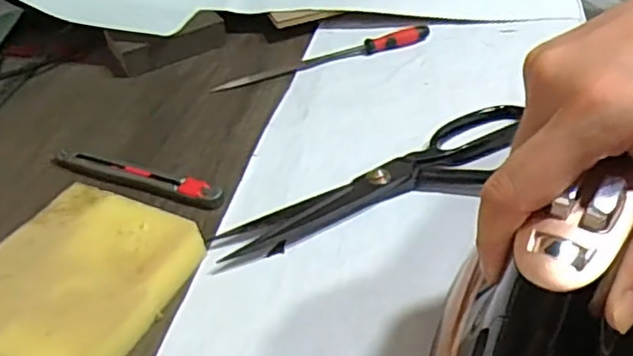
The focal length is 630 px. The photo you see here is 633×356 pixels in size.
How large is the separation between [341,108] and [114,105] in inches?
7.32

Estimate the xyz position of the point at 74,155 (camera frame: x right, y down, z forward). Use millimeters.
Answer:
(-179, -17, 468)

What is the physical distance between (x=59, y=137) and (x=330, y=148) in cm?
21.0

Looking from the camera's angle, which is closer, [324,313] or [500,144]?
[324,313]

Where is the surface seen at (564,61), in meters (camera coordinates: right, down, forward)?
(0.085, -0.040, 0.216)

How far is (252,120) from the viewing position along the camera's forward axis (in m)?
0.500

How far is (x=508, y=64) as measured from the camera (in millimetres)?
525

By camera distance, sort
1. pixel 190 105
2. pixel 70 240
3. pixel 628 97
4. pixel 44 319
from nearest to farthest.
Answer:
pixel 628 97, pixel 44 319, pixel 70 240, pixel 190 105

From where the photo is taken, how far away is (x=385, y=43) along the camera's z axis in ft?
1.842

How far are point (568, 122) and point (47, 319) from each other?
0.275m

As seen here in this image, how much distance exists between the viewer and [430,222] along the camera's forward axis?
1.319 ft

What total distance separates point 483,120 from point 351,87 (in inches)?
4.53

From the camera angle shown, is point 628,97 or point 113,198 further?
point 113,198

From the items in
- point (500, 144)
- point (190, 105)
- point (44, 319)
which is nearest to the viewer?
point (44, 319)

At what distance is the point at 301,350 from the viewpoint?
0.337 m

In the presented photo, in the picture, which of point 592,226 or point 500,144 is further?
point 500,144

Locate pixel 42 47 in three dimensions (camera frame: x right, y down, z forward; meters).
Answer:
(-0.256, -0.122, 0.593)

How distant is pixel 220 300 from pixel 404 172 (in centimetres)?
14.8

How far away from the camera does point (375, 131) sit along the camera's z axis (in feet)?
1.543

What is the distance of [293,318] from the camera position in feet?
1.157

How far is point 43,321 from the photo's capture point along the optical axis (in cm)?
33.4

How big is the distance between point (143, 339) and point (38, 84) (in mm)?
302

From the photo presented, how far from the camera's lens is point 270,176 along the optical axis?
43.8 centimetres
